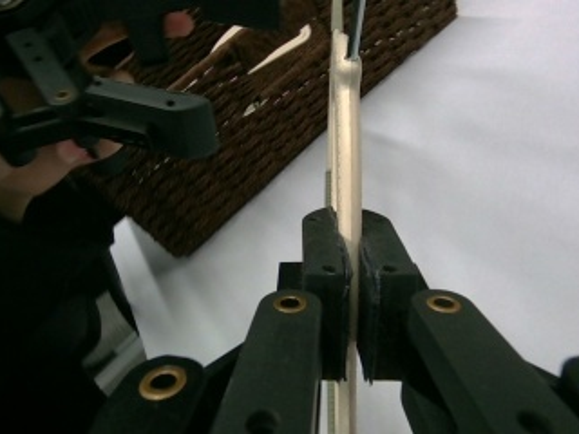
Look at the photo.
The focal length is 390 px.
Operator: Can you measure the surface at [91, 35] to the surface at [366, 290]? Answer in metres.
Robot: 0.188 metres
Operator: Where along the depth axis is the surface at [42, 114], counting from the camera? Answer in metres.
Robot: 0.134 metres
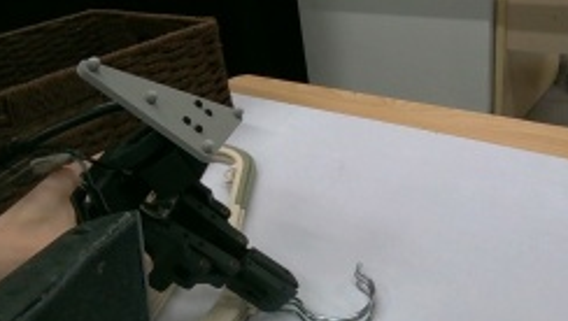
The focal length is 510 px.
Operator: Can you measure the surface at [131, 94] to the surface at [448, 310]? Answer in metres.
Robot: 0.218 metres
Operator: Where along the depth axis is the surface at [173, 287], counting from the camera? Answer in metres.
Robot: 0.366 metres
